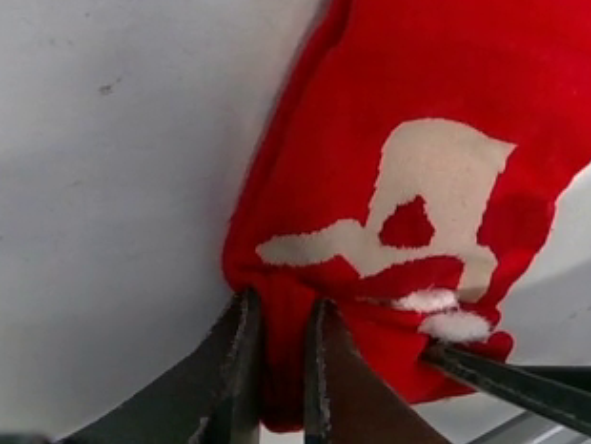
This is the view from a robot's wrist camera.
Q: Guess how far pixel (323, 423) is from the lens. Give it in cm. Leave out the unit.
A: 8.4
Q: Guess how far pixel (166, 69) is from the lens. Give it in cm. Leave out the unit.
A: 12.3
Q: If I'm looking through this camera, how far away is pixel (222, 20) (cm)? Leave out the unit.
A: 12.3
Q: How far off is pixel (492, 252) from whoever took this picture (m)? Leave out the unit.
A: 0.177
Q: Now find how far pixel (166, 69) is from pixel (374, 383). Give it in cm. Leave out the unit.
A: 6.1
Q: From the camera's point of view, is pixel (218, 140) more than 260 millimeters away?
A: No.
